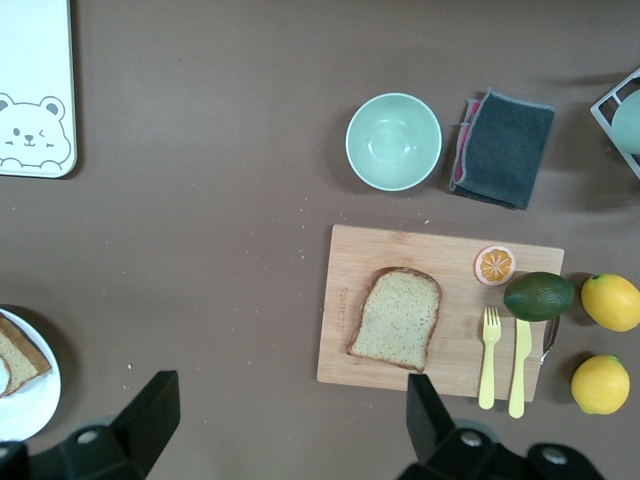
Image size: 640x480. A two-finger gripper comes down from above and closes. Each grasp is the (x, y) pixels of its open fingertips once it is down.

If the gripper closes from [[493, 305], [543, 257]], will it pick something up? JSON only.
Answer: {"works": false, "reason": "slips"}

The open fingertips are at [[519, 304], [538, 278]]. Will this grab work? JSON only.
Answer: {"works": false, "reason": "too_narrow"}

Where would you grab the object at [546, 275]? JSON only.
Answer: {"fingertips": [[514, 322], [555, 267]]}

